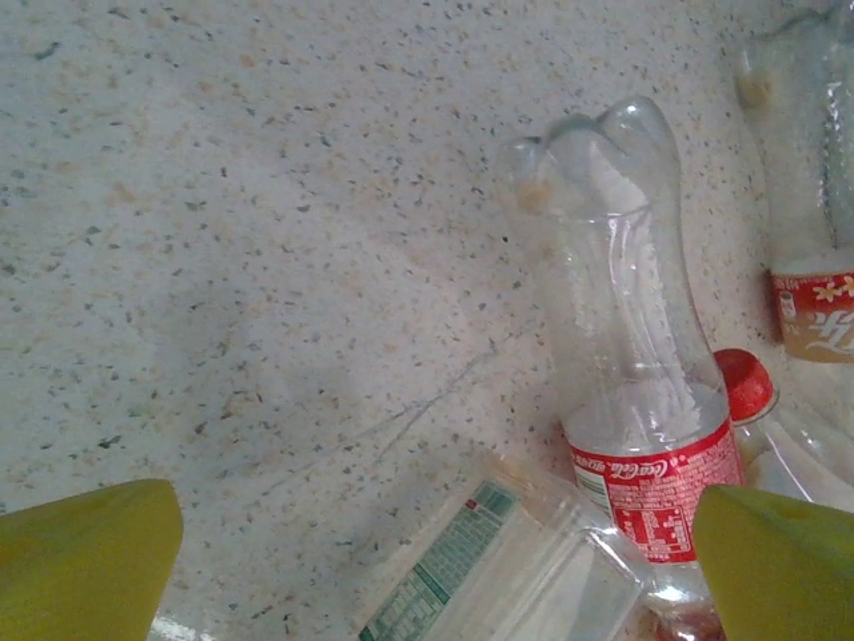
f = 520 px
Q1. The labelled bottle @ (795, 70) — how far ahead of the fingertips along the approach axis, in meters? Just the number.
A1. 0.209

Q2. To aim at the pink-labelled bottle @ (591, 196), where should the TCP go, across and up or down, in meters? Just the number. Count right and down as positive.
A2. [0.049, -0.033]

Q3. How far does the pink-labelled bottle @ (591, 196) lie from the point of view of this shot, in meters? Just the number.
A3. 0.165

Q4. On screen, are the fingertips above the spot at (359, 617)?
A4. yes

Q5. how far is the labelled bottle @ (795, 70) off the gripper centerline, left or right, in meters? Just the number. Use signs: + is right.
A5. 0.171

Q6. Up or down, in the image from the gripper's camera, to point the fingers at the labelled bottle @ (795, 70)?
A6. up

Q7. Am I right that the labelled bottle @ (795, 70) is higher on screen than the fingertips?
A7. yes

